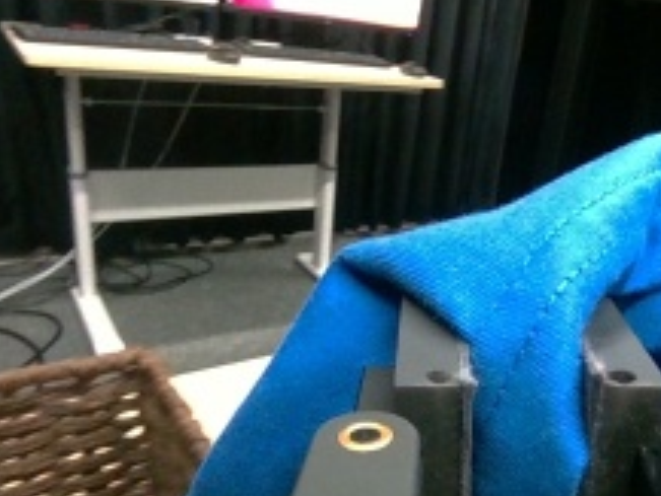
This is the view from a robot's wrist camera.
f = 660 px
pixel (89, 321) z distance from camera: 75.9 inches.
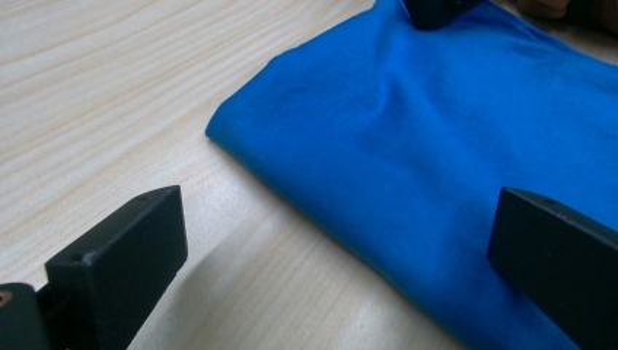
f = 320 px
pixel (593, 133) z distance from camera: 5.2 inches.
